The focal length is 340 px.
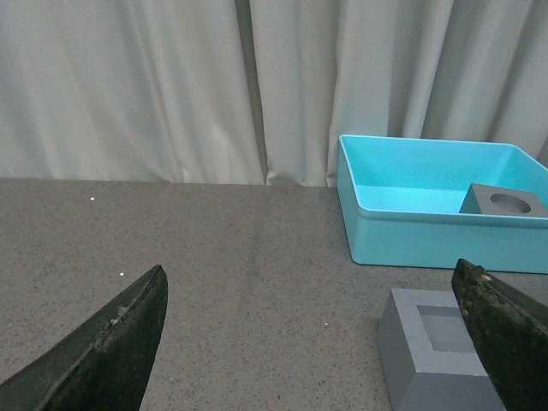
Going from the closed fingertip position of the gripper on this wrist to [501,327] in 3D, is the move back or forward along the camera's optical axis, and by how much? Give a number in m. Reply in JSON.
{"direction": "back", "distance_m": 0.021}

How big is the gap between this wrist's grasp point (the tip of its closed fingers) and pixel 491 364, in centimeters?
5.1

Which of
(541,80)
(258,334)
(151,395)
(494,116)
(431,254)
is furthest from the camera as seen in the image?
(494,116)

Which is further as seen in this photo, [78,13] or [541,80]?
[541,80]

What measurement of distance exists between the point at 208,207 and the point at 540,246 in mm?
494

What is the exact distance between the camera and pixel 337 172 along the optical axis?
63.6cm

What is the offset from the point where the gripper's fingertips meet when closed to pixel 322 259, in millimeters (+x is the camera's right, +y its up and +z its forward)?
(61, -52, 394)

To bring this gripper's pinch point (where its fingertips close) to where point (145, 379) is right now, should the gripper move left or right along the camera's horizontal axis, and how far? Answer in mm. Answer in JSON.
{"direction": "left", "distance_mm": 43}

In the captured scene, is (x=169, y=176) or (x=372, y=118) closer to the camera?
(x=372, y=118)

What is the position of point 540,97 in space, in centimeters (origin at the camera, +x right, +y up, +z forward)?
(46.0, 19.6, 58.3)

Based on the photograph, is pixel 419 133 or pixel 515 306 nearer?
pixel 515 306

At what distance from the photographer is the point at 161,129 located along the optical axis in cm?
61.2

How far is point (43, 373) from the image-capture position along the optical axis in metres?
0.061

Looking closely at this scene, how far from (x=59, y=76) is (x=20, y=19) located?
87 millimetres

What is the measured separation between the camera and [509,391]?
0.261 ft

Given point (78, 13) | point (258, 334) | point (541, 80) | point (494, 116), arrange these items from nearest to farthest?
point (258, 334)
point (78, 13)
point (541, 80)
point (494, 116)

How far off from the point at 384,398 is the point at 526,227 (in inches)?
11.10

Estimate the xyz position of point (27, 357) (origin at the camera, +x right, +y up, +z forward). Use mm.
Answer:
(-259, -154, 357)

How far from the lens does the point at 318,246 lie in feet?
1.712

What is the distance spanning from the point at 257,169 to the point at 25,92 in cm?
41.6

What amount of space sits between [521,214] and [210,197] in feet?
1.593

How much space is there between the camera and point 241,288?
0.447 meters

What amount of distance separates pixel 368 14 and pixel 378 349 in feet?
1.497

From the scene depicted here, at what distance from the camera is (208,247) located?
51.2 cm

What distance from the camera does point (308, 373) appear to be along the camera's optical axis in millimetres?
351

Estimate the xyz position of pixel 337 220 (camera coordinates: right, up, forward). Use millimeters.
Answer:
(109, -16, 579)

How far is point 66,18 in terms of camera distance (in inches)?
20.14
